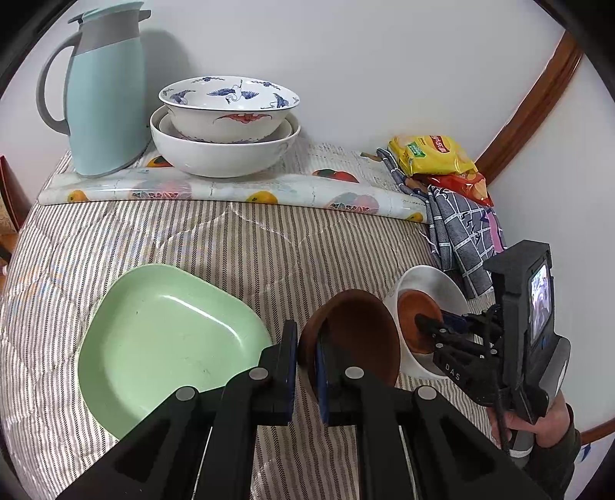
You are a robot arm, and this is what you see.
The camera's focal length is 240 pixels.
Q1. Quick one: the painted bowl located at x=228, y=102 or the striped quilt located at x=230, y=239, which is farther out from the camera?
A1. The painted bowl.

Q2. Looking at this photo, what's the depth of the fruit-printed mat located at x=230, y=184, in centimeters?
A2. 25.1 cm.

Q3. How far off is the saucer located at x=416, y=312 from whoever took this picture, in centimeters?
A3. 23.1 cm.

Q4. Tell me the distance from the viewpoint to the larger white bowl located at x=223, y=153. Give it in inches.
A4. 7.9 in.

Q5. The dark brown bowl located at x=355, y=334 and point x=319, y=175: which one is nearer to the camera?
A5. The dark brown bowl located at x=355, y=334.

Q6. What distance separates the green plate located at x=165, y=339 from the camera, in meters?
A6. 0.157 m.

